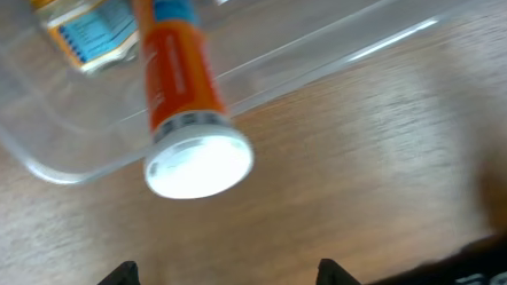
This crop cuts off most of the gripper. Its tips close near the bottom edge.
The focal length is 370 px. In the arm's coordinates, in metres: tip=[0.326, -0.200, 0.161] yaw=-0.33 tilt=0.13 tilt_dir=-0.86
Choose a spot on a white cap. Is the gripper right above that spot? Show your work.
White cap: pixel (199, 160)
Going straight down, the gripper lands at: (216, 195)
Error right in the picture ≈ -0.006 m
Error up in the picture ≈ 0.016 m
Picture right, in the arm's axes = (cos(yaw), sin(yaw)) = (cos(-0.33), sin(-0.33)) = (0.946, -0.324)
Picture up, in the arm's axes = (-sin(yaw), cos(yaw)) = (0.324, 0.946)
Move = error right * picture right + error up * picture up = -0.006 * (0.946, -0.324) + 0.016 * (0.324, 0.946) = (0.000, 0.017) m
Target = tip + move = (0.326, -0.200) + (0.000, 0.017) = (0.326, -0.183) m
Length of the move = sqrt(0.000^2 + 0.017^2) = 0.017 m
Lined up (within 0.02 m)? 0.017 < 0.02, so yes
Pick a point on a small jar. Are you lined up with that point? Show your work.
Small jar: pixel (82, 6)
Going straight down, the gripper lands at: (216, 195)
Error right in the picture ≈ -0.056 m
Error up in the picture ≈ 0.047 m
Picture right, in the arm's axes = (cos(yaw), sin(yaw)) = (cos(-0.33), sin(-0.33)) = (0.946, -0.324)
Picture up, in the arm's axes = (-sin(yaw), cos(yaw)) = (0.324, 0.946)
Move = error right * picture right + error up * picture up = -0.056 * (0.946, -0.324) + 0.047 * (0.324, 0.946) = (-0.038, 0.063) m
Target = tip + move = (0.326, -0.200) + (-0.038, 0.063) = (0.288, -0.137) m
Length of the move = sqrt((-0.038)^2 + 0.063^2) = 0.074 m
Lined up (within 0.02 m)? 0.074 >= 0.02, so no
